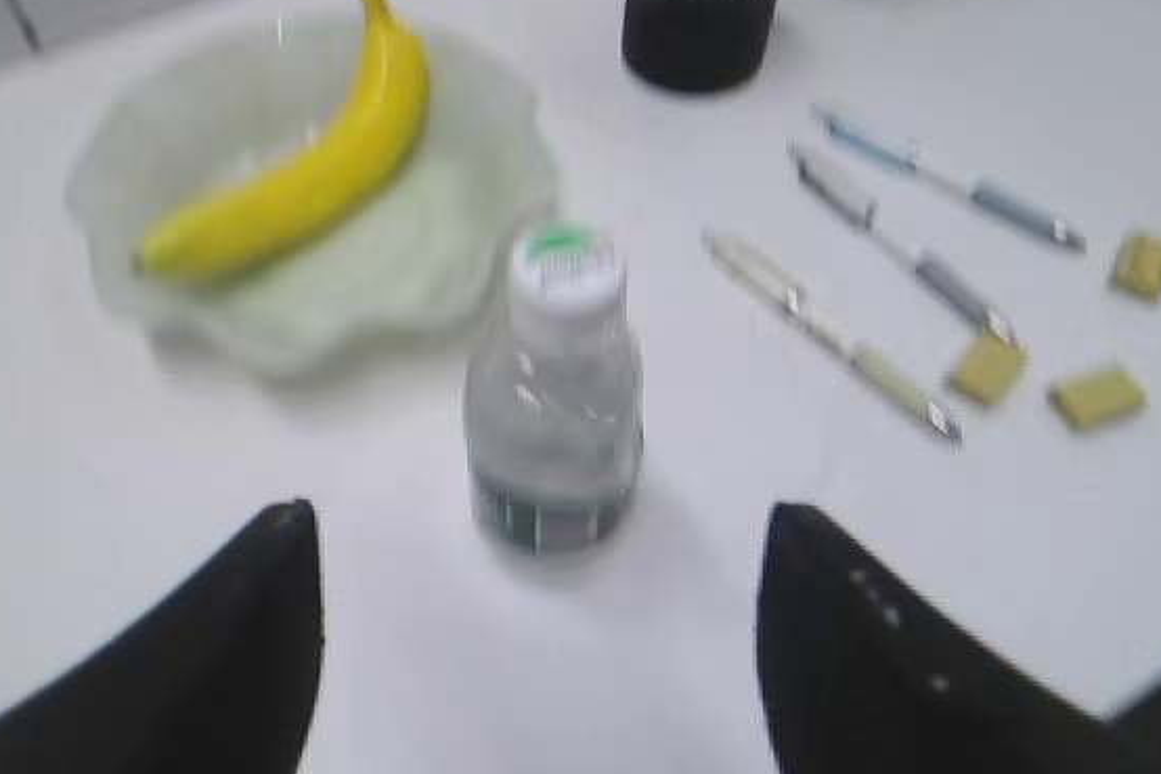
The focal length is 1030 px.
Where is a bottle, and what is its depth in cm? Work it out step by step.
Location: (556, 393)
Edges: (466, 388), (642, 388)
Size in pixels = 642 - 466 = 176 px
Physical size ≈ 5.4 cm
Distance from the camera = focal length * physical size / size in pixels = 1030 * 5.4 / 176 = 31.6 cm
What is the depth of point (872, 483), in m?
0.411
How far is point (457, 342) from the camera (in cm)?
45.7
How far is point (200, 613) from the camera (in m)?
0.091
